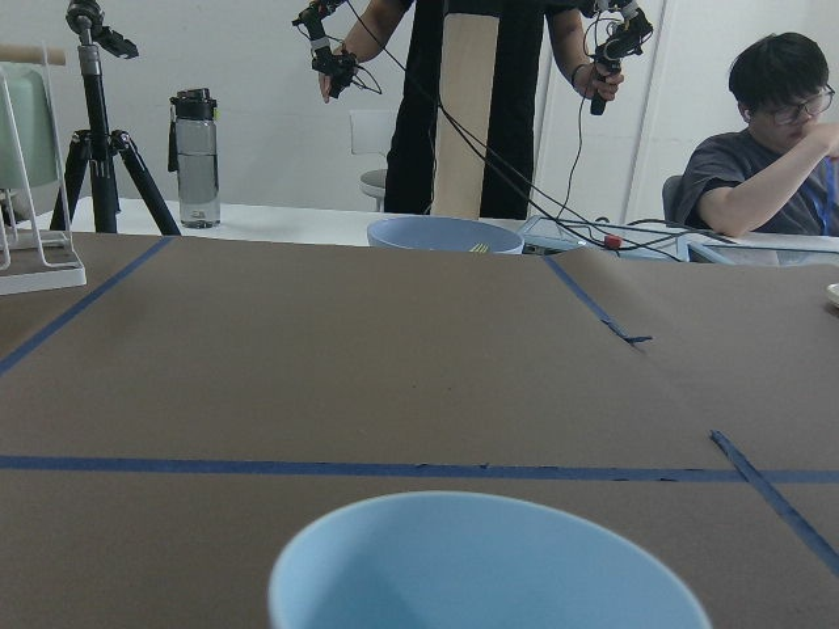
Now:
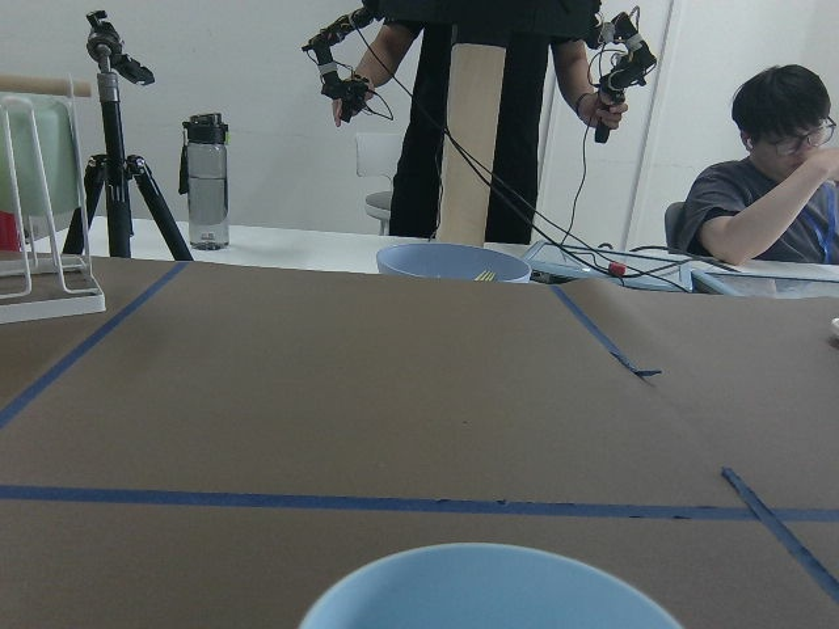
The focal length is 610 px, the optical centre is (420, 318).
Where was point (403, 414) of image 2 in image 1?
[386, 382]
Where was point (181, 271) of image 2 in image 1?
[167, 245]
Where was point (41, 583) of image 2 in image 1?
[7, 551]
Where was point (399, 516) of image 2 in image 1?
[378, 482]
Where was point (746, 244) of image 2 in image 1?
[746, 216]
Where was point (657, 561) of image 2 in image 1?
[641, 523]
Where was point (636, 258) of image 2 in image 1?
[633, 231]
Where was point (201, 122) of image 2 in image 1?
[188, 97]
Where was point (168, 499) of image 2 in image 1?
[142, 467]
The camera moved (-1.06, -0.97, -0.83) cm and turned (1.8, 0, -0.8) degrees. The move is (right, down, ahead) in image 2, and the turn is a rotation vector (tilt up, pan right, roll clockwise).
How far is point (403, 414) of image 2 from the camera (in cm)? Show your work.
In image 1: (386, 382)
Lens distortion: small
Without the rotation = (386, 382) rotated by (-1.8, 0, 0.8) degrees = (385, 401)
Shift in x = 385 - 403 = -18 px
Pixels from centre = 385 - 420 = -35 px
Depth = (focal length · move right - pixels from centre · move ahead) / shift = (610 · (-1.06) - (-35) · (-0.83)) / (-18) = (-646.6 - 29.05) / (-18) = -675.65 / (-18) = 37.5 cm
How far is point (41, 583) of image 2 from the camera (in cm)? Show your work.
In image 1: (7, 551)
Lens distortion: small
Without the rotation = (7, 551) rotated by (-1.8, 0, 0.8) degrees = (-2, 567)
Shift in x = -2 - 41 = -43 px
Pixels from centre = -2 - 420 = -422 px
Depth = (focal length · move right - pixels from centre · move ahead) / shift = (610 · (-1.06) - (-422) · (-0.83)) / (-43) = (-646.6 - 350.26) / (-43) = -996.86 / (-43) = 23.2 cm
